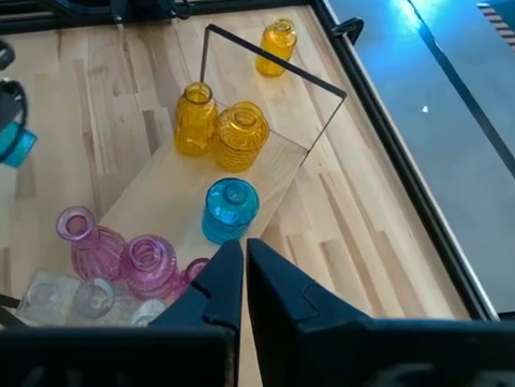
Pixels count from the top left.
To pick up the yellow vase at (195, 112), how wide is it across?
Best guess: 5 centimetres.

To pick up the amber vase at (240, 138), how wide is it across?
Best guess: 6 centimetres.

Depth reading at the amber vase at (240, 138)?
The depth is 45 centimetres.

